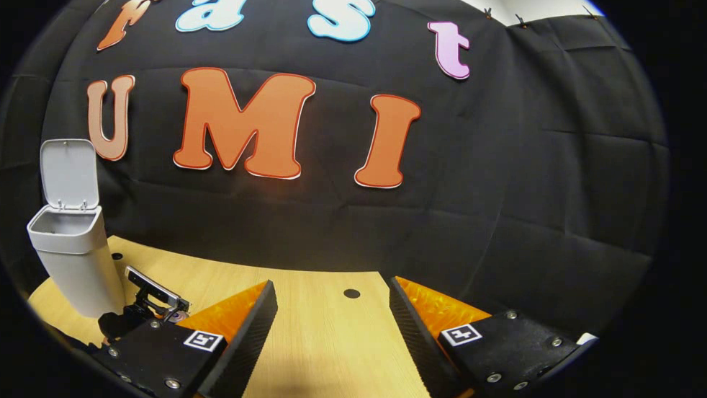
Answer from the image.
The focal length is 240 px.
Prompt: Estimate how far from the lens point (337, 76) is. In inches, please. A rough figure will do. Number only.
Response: 20

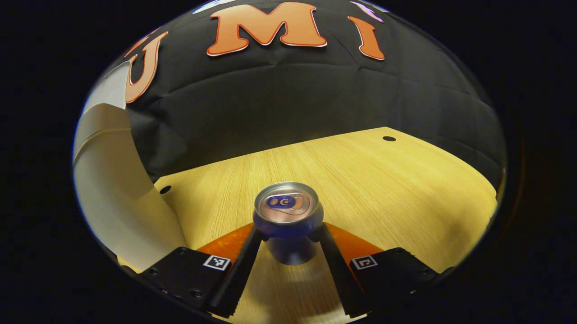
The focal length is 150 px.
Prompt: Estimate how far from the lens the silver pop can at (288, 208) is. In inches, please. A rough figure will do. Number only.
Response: 5

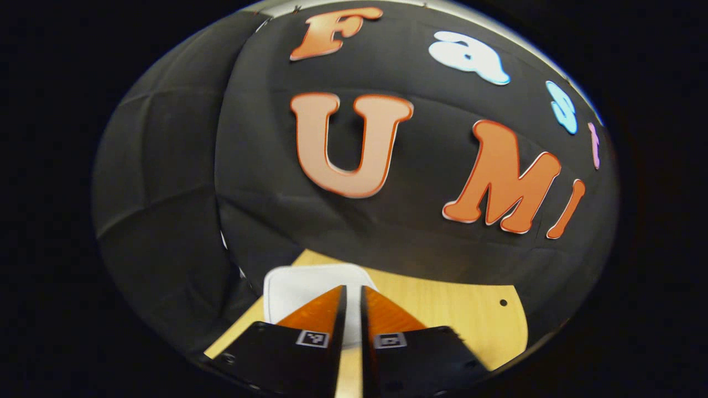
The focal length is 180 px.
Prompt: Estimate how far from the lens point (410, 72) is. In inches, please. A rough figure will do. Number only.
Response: 5

